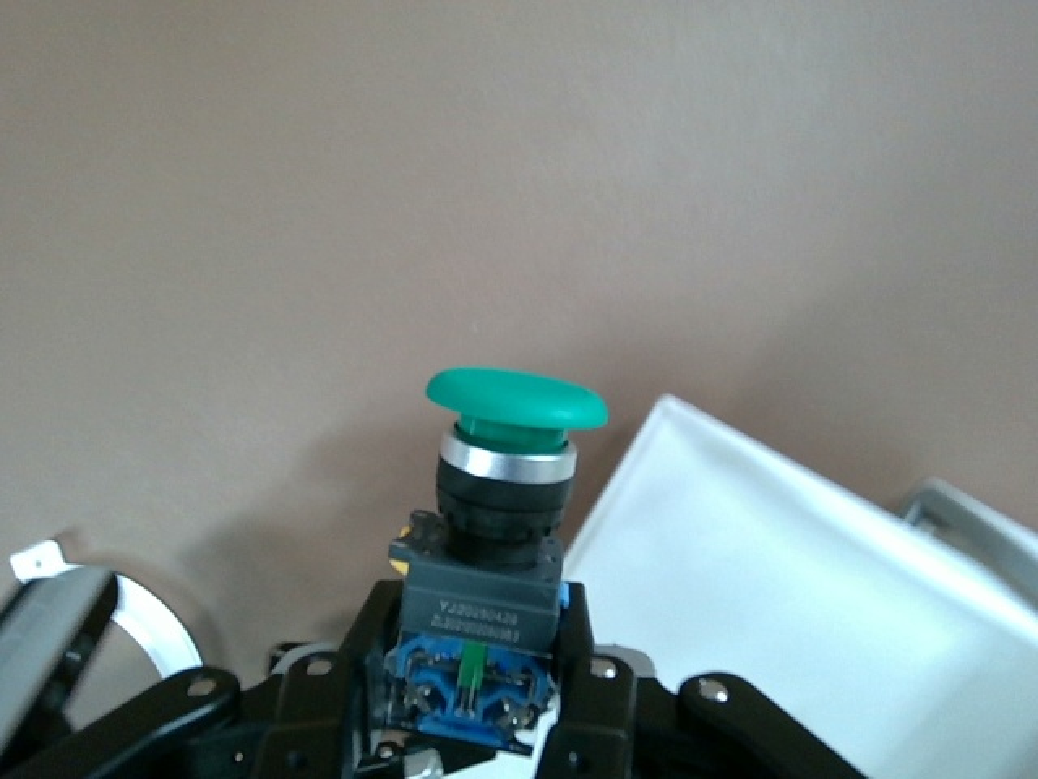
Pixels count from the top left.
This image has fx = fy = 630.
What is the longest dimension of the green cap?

3.7 cm.

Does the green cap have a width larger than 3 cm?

No.

